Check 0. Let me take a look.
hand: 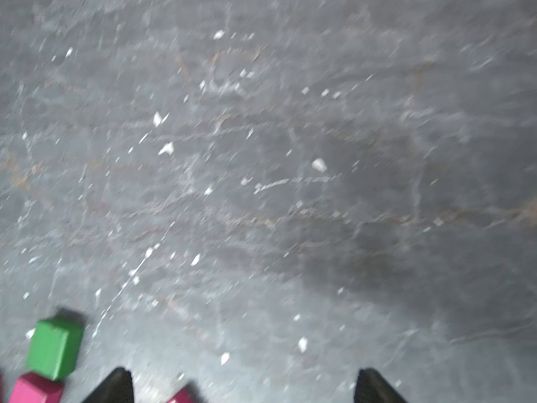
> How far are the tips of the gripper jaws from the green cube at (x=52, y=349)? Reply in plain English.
The fingertips are 17.8 cm from the green cube at (x=52, y=349).
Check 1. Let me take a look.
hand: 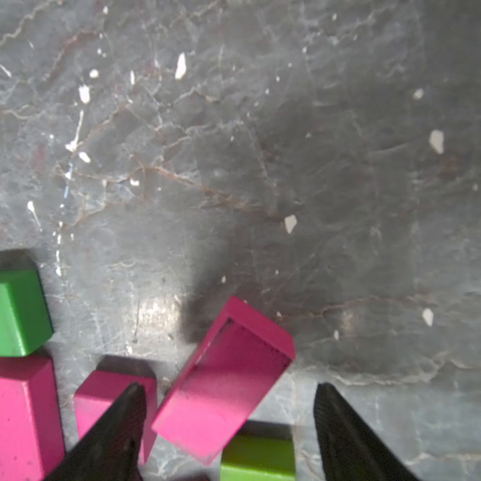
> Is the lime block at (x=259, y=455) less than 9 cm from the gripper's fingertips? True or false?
true
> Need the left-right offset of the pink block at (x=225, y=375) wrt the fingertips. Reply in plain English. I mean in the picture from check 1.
For the pink block at (x=225, y=375): 0.4 cm to the left.
